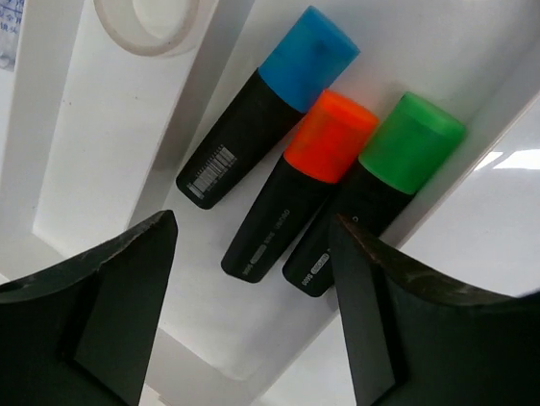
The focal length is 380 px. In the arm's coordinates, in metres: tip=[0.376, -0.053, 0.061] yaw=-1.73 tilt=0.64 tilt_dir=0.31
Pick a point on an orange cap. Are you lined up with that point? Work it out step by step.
Orange cap: pixel (336, 127)
Where the gripper would land if lowered vertically: (268, 201)
Error right in the picture ≈ 0.028 m
Error up in the picture ≈ 0.035 m
Picture right, in the arm's axes = (cos(yaw), sin(yaw)) = (cos(-1.73), sin(-1.73)) = (-0.159, -0.987)
Picture up, in the arm's axes = (-sin(yaw), cos(yaw)) = (0.987, -0.159)
Move = error right * picture right + error up * picture up = 0.028 * (-0.159, -0.987) + 0.035 * (0.987, -0.159) = (0.030, -0.033) m
New position = tip + move = (0.376, -0.053) + (0.030, -0.033) = (0.406, -0.086) m
Distance to move = sqrt(0.030^2 + (-0.033)^2) = 0.045 m
Lined up (within 0.02 m)? 0.045 >= 0.02, so no
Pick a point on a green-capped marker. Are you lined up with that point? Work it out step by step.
Green-capped marker: pixel (418, 137)
Where the gripper would land if lowered vertically: (268, 201)
Error right in the picture ≈ 0.058 m
Error up in the picture ≈ 0.034 m
Picture right, in the arm's axes = (cos(yaw), sin(yaw)) = (cos(-1.73), sin(-1.73)) = (-0.159, -0.987)
Picture up, in the arm's axes = (-sin(yaw), cos(yaw)) = (0.987, -0.159)
Move = error right * picture right + error up * picture up = 0.058 * (-0.159, -0.987) + 0.034 * (0.987, -0.159) = (0.024, -0.063) m
New position = tip + move = (0.376, -0.053) + (0.024, -0.063) = (0.400, -0.116) m
Distance to move = sqrt(0.024^2 + (-0.063)^2) = 0.067 m
Lined up (within 0.02 m)? 0.067 >= 0.02, so no
